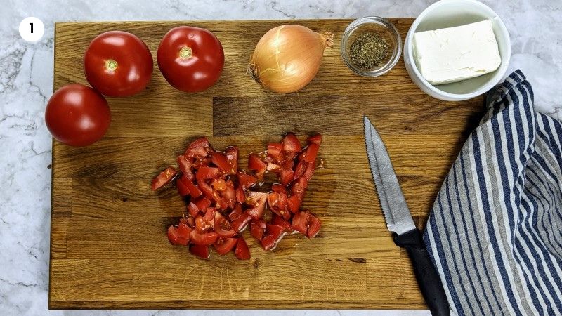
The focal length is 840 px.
Need to know how long the white cheese is before moving on. Report lengths in centimeters. Use a full sentence.
A ruler laid along the white cheese would read about 8.5 cm.
Guess how far the yellow onion is from the lens. Report lengths in centimeters. Use a full sentence.
The distance between the lens and the yellow onion is 84.8 cm.
Let me know whether the whole tomato @ column 118, row 64 exceeds 10 cm in width.
No.
is the yellow onion thinner than 3 cm across
No.
Compute the norm of the vector from the small glass bowl @ column 382, row 32 to the yellow onion @ column 288, row 57. Report lengths in centimeters. Reply in plain English.
Straight-line distance, the small glass bowl @ column 382, row 32 to the yellow onion @ column 288, row 57: 12.6 cm.
For the log: distance between the white cheese @ column 456, row 53 and the whole tomato @ column 118, row 64 (centimeters)? Use a full sentence.
The real-world distance between the white cheese @ column 456, row 53 and the whole tomato @ column 118, row 64 is approximately 34.5 cm.
Depth estimate for the small glass bowl @ column 382, row 32, please. Report lengths in centimeters. Use a full sentence.
By my estimate, the small glass bowl @ column 382, row 32 is 91.1 cm from the camera.
